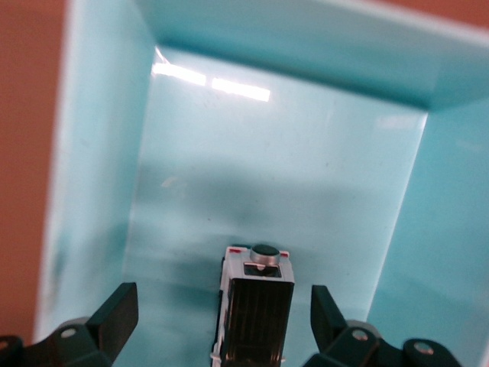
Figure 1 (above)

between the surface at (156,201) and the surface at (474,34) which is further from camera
The surface at (156,201) sits farther back.
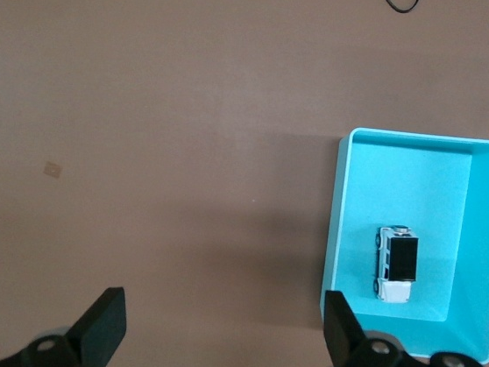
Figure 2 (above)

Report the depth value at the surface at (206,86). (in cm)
Roughly 56.5 centimeters from the viewpoint.
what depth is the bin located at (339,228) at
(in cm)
Roughly 47.4 centimeters from the viewpoint.
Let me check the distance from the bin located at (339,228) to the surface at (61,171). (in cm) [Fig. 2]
It comes to 47.5 centimeters.
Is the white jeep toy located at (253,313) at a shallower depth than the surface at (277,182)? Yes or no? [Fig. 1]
yes
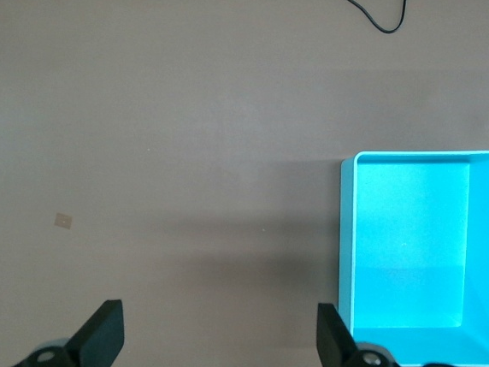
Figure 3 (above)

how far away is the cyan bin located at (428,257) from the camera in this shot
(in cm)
57.1 centimeters from the camera.
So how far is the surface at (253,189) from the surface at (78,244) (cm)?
Just about 32.5 centimeters.
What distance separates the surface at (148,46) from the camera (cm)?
Roughly 56.4 centimeters.
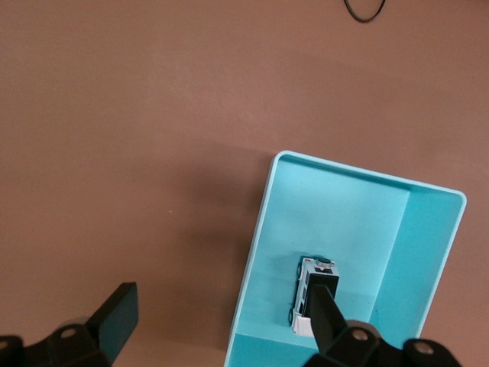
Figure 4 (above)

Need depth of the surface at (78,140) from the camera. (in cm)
Looks like 43.2 centimeters.
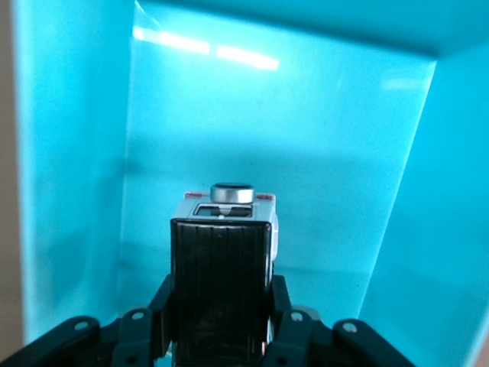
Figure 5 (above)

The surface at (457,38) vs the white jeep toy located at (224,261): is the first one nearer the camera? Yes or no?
no
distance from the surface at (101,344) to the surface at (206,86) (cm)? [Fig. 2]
About 49.1 centimeters.
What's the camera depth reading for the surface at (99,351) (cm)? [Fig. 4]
It's about 9.5 centimeters away.
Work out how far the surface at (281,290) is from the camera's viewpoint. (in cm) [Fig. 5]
Depth: 13.8 centimeters.
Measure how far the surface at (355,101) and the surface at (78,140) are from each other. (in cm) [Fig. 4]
I'd say 41.3 centimeters.
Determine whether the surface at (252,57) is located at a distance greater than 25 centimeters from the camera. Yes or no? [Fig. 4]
yes
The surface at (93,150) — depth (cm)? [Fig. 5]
About 17.1 centimeters from the camera.
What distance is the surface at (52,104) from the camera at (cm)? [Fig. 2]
58.2 centimeters.
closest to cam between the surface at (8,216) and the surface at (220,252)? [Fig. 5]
The surface at (220,252).
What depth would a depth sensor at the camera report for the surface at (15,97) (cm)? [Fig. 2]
Depth: 58.4 centimeters.
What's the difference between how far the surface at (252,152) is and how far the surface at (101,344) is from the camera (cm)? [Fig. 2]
Depth difference is 44.4 centimeters.
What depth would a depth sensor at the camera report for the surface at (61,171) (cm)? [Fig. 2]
Around 59.2 centimeters.
